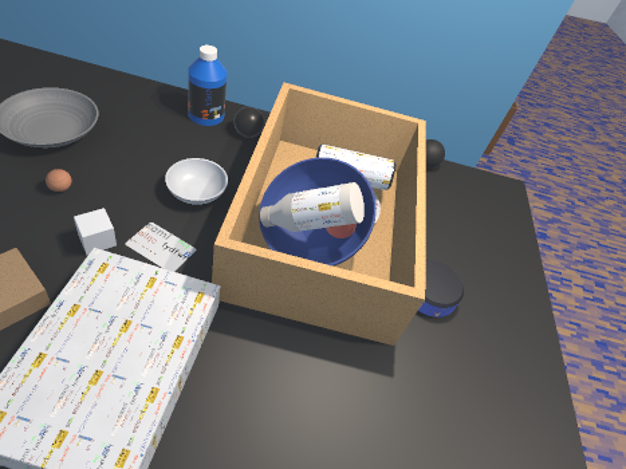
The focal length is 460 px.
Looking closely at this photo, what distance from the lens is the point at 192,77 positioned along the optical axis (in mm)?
801

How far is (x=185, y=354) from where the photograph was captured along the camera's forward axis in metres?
0.535

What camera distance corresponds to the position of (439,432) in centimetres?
58.7

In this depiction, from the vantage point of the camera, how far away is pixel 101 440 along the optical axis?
466mm

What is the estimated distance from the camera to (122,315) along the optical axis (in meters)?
0.550

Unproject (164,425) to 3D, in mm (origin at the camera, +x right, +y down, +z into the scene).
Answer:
(-161, 206, 519)

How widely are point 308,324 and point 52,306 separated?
12.34 inches

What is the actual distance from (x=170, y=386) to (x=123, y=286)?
0.466ft

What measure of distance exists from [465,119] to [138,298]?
961 mm

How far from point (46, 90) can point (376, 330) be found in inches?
27.17

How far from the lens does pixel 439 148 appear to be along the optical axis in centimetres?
87.9

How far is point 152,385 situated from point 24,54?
2.507 feet

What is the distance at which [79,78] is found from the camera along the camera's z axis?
889mm

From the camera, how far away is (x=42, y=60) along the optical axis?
35.49 inches

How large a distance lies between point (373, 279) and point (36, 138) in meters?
0.603

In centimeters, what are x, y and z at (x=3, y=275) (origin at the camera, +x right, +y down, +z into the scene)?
(-37.5, 4.9, 57.0)

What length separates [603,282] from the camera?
1882 millimetres

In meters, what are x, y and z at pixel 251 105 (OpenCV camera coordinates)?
(-0.173, -0.364, 1.289)
